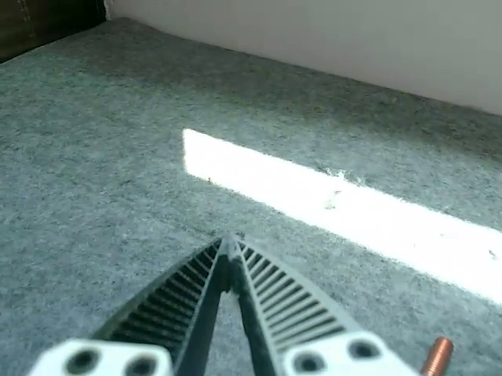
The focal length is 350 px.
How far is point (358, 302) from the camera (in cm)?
22.1
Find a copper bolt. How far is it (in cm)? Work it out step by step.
Location: (440, 352)
Edge pixels: (428, 353), (448, 362)
Size in the image = sqrt((448 - 428)^2 + (362 - 353)^2) = 22 px
True size ≈ 1.2 cm
Distance = focal length * true size / size in the image = 350 * 1.2 / 22 = 19.1 cm
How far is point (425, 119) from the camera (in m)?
0.381
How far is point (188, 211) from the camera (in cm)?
26.9
